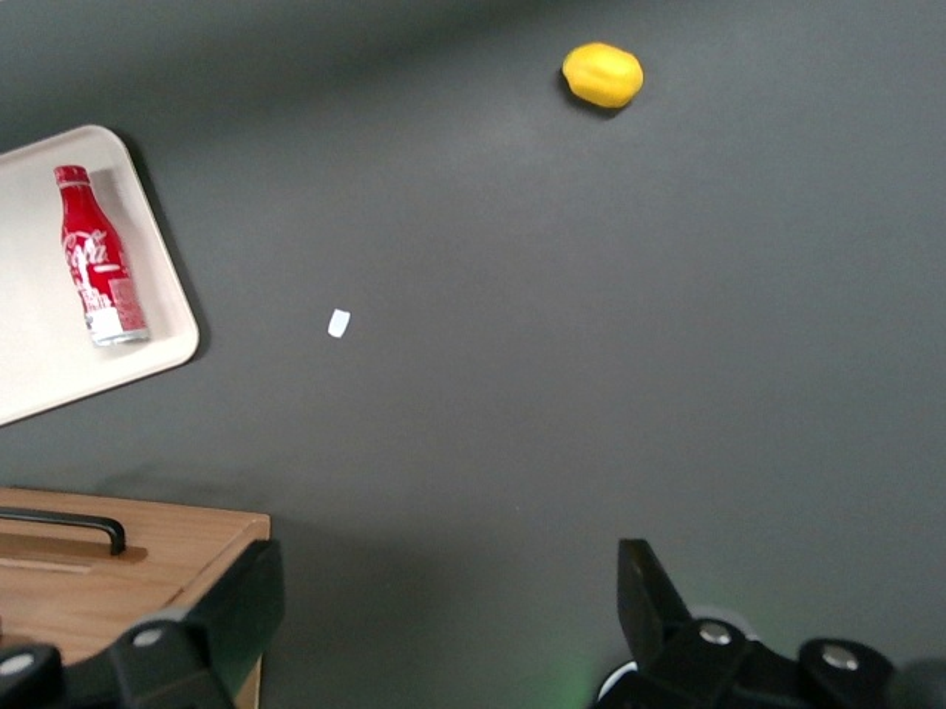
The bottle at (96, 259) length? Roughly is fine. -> 186 mm.
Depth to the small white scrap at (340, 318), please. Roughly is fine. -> 638 mm.
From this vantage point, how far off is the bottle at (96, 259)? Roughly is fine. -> 582 mm.
